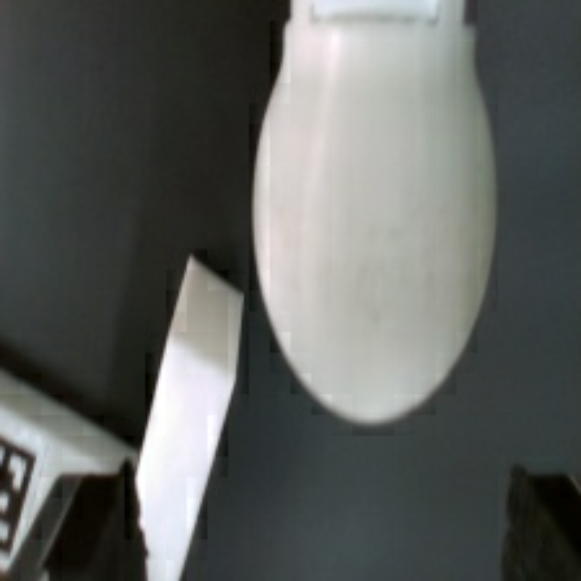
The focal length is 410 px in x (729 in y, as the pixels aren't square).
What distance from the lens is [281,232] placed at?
0.093 m

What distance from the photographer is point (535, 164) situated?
14.0cm

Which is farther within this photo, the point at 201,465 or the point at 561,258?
the point at 561,258

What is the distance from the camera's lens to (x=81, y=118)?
13.2cm

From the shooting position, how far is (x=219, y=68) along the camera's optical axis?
0.423 ft

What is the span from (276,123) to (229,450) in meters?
0.093

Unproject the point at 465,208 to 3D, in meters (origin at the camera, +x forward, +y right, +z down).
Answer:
(0.087, 0.036, -0.009)

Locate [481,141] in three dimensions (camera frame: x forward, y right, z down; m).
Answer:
(0.092, 0.042, -0.018)

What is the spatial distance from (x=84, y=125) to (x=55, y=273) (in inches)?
1.32

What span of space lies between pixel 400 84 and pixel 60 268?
0.121 m

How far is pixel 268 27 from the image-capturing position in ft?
0.414

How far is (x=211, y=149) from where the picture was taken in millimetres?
135

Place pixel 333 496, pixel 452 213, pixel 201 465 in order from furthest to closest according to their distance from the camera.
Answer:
pixel 333 496 → pixel 201 465 → pixel 452 213

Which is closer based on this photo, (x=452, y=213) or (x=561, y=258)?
(x=452, y=213)

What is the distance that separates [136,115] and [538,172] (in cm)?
13.4

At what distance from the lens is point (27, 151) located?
0.439 ft

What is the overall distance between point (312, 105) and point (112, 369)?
0.347ft

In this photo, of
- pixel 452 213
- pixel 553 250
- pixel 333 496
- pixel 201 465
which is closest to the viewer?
pixel 452 213

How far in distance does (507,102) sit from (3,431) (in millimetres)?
181

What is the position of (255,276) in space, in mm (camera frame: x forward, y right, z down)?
(147, -14, -2)

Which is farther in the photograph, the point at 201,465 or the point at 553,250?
the point at 553,250

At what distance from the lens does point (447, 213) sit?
85 mm

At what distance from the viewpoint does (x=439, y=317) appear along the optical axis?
0.292ft
